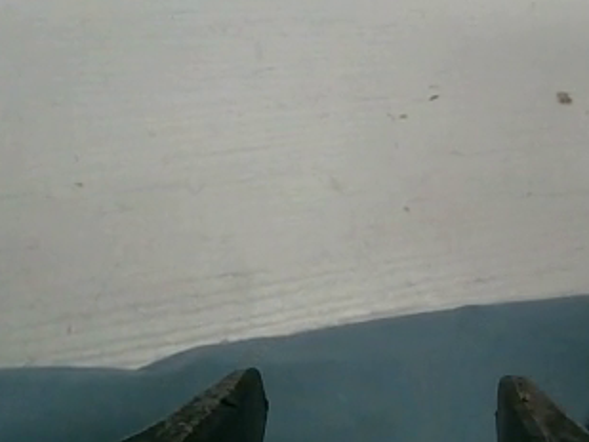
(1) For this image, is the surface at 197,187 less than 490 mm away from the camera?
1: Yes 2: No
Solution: 1
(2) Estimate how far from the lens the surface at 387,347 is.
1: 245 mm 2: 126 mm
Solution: 1
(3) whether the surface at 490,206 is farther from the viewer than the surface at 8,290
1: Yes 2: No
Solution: 1
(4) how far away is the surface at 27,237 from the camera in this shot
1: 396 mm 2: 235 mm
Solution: 2
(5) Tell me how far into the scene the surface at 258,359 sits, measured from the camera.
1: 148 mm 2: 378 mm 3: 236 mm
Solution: 3
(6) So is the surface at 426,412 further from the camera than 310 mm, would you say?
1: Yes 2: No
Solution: 2
